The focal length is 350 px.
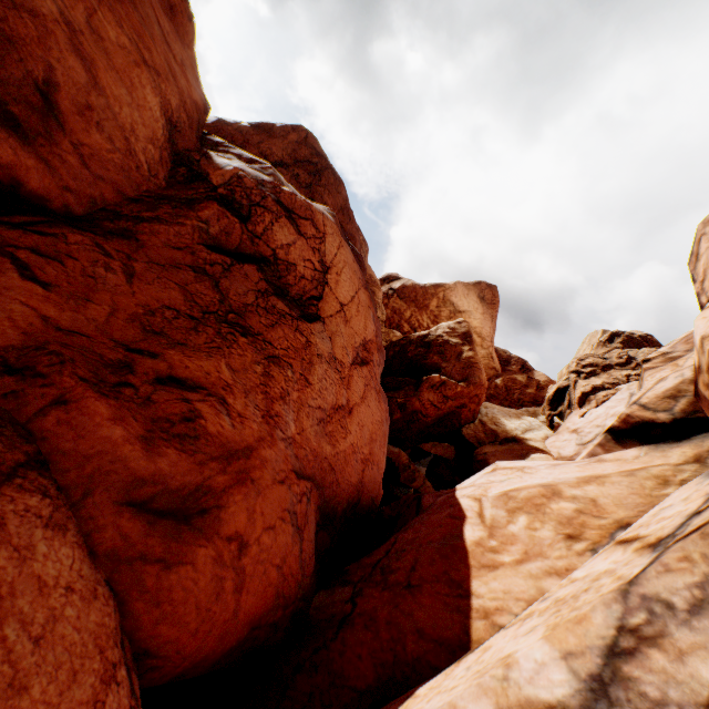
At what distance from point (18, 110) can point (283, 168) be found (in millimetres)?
27412

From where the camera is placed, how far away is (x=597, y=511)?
7801 mm

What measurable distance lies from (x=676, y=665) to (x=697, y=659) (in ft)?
0.55

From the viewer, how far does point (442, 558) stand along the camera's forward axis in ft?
26.6

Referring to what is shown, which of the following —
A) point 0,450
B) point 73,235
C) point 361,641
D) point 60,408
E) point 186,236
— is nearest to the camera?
point 0,450

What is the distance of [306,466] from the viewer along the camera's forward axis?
31.1 feet

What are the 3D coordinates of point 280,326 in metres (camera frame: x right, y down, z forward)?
(-2.27, -0.87, 10.95)

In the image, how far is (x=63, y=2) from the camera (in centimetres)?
951

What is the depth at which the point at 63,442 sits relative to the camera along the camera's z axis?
508 centimetres

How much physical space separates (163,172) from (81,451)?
10.2 metres

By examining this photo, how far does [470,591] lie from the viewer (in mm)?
7227

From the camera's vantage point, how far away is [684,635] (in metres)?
3.12

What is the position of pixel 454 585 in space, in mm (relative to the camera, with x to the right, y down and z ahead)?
(2112, 4866, 7469)

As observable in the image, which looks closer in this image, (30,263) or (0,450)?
(0,450)

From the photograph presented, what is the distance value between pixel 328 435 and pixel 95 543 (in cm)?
715

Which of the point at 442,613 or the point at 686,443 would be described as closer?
the point at 442,613

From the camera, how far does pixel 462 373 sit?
102 feet

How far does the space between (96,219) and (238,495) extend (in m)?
8.16

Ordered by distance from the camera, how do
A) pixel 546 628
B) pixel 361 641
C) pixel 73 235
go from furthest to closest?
pixel 73 235, pixel 361 641, pixel 546 628

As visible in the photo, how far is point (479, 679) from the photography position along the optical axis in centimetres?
393

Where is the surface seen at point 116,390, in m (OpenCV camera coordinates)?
(-3.97, 0.60, 5.92)

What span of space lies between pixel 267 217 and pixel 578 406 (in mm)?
28754

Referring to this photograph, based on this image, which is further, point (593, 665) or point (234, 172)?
point (234, 172)
